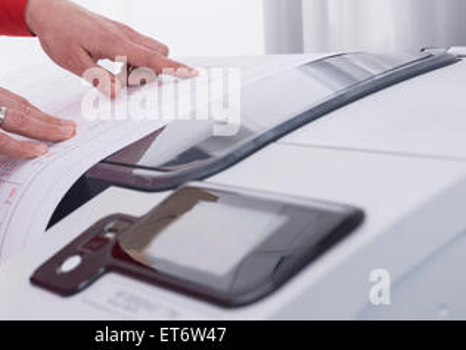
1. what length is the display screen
Approximately 3.9 inches
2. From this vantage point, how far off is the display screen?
Approximately 25.9 inches
